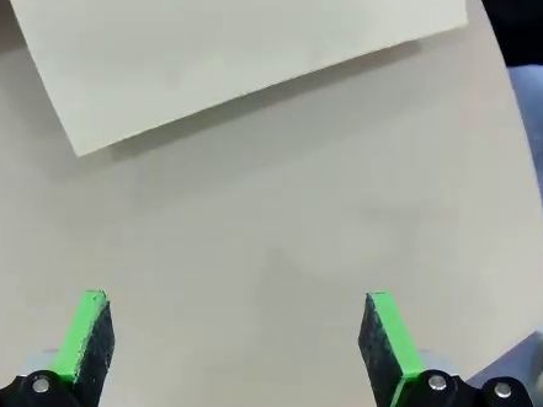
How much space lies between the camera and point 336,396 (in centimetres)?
35.7

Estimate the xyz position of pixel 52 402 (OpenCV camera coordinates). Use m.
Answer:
(-0.046, 0.043, 0.081)

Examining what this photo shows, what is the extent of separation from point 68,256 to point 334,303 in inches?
8.36

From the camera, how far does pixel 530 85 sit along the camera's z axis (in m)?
1.252

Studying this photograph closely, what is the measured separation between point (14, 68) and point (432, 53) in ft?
1.113

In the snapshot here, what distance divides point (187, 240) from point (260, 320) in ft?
0.286

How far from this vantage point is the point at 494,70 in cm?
36.3

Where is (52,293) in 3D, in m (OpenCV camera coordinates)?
(-0.165, 0.069, 0.307)

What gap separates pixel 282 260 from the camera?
35.4 centimetres

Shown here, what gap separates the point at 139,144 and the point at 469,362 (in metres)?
0.339

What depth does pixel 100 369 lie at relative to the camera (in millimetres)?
113

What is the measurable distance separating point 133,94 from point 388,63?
21.7 cm

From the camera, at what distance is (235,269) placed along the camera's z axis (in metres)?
0.353

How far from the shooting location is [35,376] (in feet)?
0.289

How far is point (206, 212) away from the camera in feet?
1.148

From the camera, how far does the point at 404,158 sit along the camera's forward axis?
35.8 cm

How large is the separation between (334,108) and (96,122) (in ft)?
0.622

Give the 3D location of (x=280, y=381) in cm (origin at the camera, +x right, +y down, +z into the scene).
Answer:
(0.9, 14.9, 35.6)
